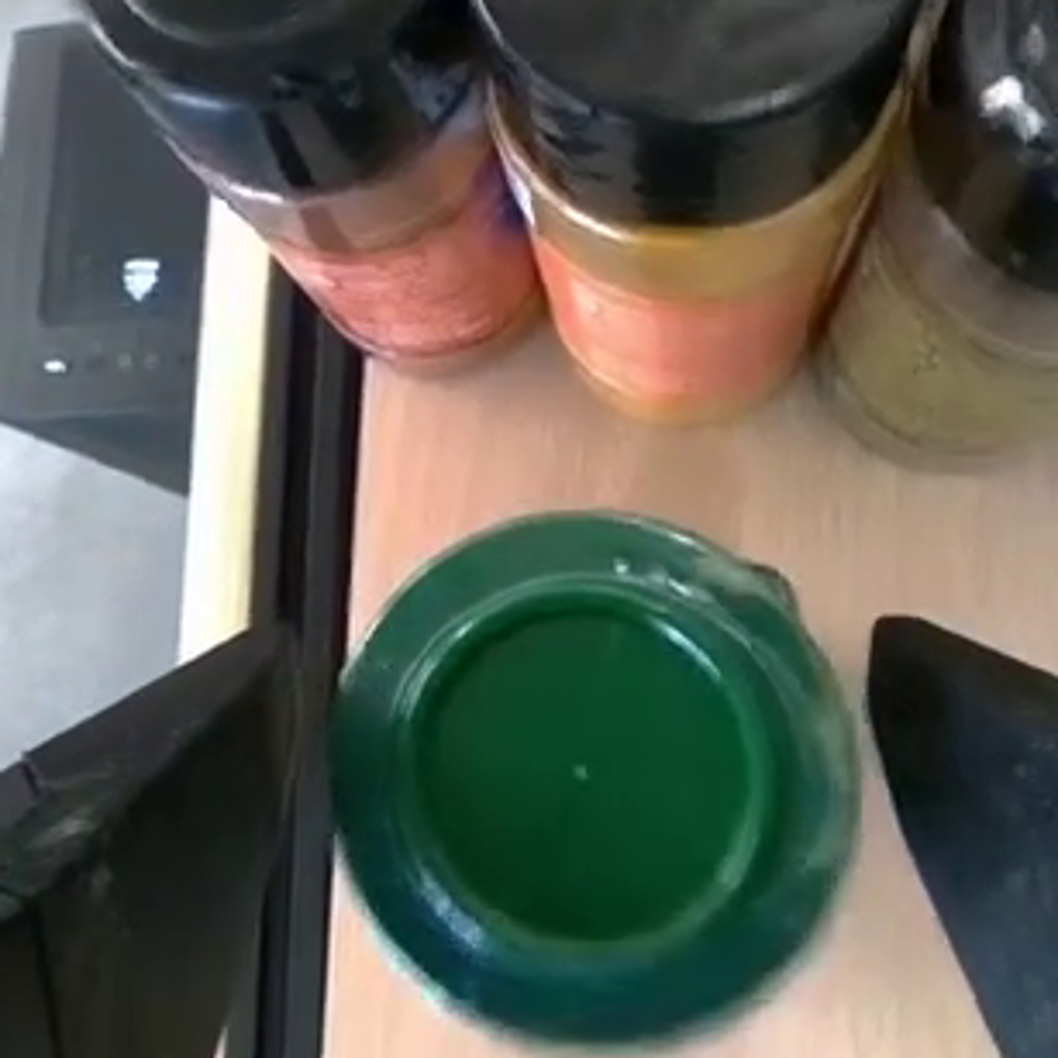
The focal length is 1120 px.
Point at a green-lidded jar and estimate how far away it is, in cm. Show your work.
Pixel: (587, 746)
Endpoints: (332, 778), (859, 778)
Size in pixels = 859 - 332 = 527 px
Physical size ≈ 4.1 cm
Distance = focal length · physical size / size in pixels = 1120 · 4.1 / 527 = 8.7 cm
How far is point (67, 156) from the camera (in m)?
0.627
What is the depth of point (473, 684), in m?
0.088
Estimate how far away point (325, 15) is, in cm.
11.4
